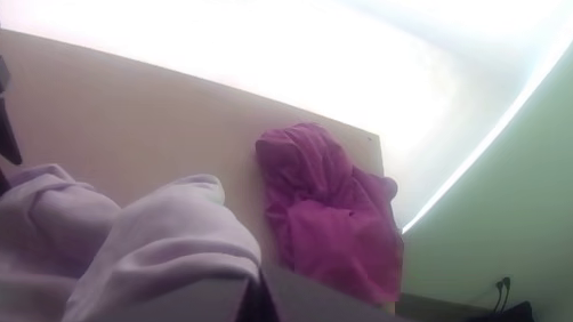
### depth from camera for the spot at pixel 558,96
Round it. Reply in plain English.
From the lens, the spot at pixel 558,96 is about 70 centimetres away.

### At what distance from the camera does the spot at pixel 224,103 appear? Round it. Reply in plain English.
From where the picture was taken, the spot at pixel 224,103 is about 61 centimetres away.

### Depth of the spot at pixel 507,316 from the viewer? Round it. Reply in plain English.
From where the picture was taken, the spot at pixel 507,316 is about 140 centimetres away.

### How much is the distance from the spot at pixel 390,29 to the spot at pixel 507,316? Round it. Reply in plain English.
distance from the spot at pixel 390,29 to the spot at pixel 507,316 is roughly 138 centimetres

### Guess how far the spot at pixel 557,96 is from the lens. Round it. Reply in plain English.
The spot at pixel 557,96 has a depth from the camera of 70 centimetres.

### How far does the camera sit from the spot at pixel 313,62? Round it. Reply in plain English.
The spot at pixel 313,62 is at a depth of 77 centimetres.

